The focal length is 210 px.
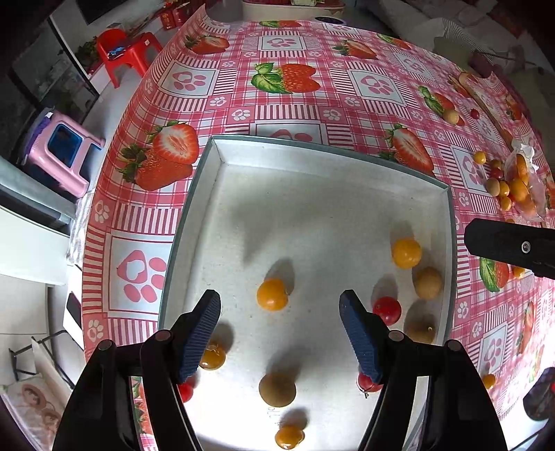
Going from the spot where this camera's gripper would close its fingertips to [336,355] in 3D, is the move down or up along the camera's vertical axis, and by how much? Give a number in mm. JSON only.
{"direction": "down", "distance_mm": 55}

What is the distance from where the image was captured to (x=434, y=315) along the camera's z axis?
0.135 meters

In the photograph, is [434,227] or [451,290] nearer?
[451,290]

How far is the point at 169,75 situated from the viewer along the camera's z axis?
0.618 feet

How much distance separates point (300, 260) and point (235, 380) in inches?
4.24

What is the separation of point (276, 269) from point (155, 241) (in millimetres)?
107

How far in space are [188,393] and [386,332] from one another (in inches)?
5.87

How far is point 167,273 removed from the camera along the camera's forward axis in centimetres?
12.6

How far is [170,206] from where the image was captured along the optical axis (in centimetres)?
17.3

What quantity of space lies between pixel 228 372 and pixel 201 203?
13.4cm

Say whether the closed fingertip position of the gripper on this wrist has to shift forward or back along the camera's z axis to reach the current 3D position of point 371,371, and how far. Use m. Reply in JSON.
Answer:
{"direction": "back", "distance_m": 0.067}

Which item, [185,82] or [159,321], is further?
[185,82]

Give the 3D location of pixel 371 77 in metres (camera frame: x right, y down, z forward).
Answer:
(0.131, -0.227, 0.223)

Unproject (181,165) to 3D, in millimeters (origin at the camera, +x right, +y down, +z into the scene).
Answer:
(-94, -69, 183)

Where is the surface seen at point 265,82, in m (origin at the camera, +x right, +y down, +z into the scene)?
(-0.017, -0.192, 0.217)

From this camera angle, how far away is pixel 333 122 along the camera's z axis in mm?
199

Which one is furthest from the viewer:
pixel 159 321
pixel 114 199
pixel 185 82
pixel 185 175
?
pixel 185 82

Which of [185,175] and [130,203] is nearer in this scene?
[130,203]

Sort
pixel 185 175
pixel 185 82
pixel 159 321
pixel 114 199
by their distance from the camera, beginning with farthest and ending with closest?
1. pixel 185 82
2. pixel 185 175
3. pixel 114 199
4. pixel 159 321

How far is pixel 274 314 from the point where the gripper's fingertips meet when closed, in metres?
0.030

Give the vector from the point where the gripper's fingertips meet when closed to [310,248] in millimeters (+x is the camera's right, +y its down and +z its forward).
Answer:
(24, -26, 32)

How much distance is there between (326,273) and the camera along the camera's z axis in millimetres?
158

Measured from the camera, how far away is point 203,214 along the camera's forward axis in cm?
16.8

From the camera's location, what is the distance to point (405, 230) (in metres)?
0.167

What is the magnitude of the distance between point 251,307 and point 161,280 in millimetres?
80

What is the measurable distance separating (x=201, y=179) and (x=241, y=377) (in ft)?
0.507

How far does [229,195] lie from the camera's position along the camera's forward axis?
17.5 cm
